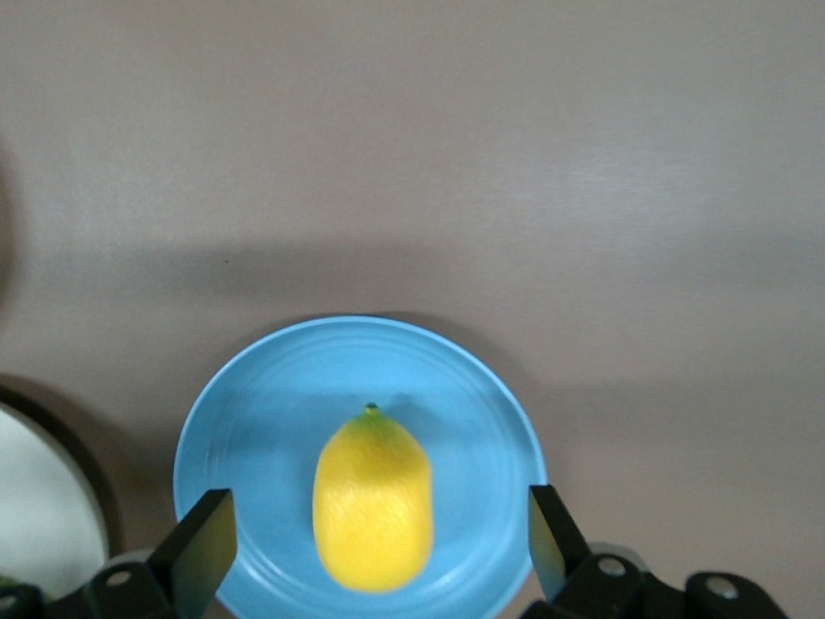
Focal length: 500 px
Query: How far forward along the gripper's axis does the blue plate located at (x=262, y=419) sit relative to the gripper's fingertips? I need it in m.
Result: Looks like 0.108 m.
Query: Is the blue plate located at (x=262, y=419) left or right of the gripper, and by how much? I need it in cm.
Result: 7.2 cm to the left or so.
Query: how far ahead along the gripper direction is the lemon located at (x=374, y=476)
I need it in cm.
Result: It's 5.9 cm.
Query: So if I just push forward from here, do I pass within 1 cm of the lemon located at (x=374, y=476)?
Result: no
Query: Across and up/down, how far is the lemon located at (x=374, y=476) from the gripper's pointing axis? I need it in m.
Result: Move 0.007 m to the left and 0.022 m down.
